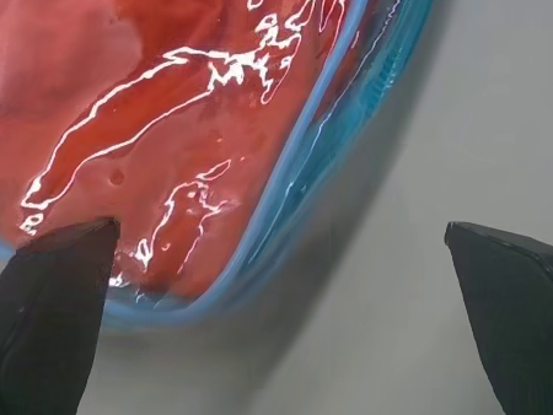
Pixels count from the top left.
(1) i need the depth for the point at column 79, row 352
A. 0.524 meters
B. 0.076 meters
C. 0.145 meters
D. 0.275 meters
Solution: B. 0.076 meters
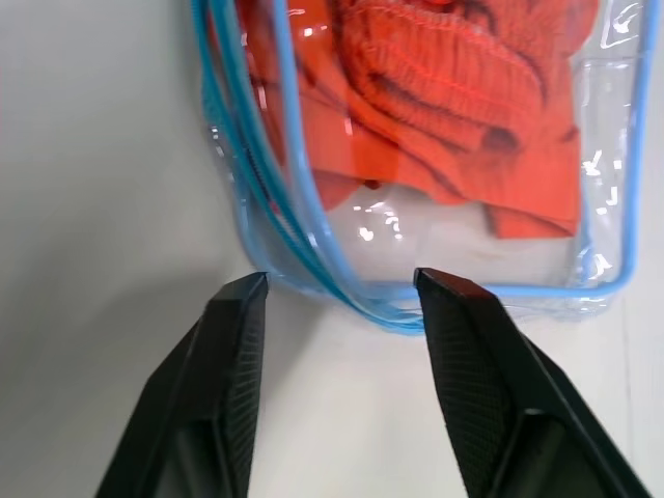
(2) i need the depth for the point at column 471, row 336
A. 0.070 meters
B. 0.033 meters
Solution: A. 0.070 meters
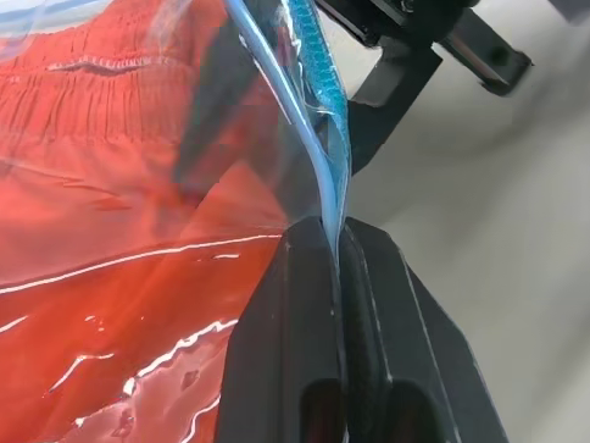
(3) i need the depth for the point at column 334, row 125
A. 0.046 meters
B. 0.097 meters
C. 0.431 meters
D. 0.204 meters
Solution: B. 0.097 meters
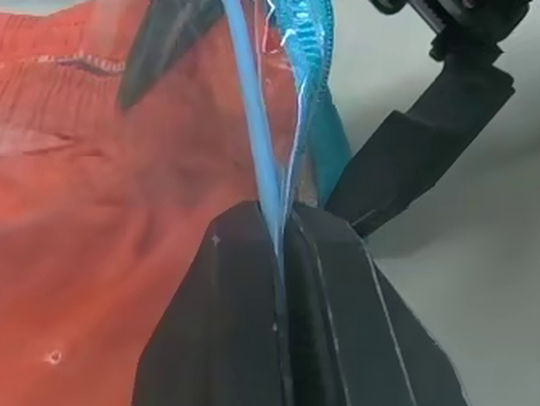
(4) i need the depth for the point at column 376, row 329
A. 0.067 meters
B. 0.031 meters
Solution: A. 0.067 meters
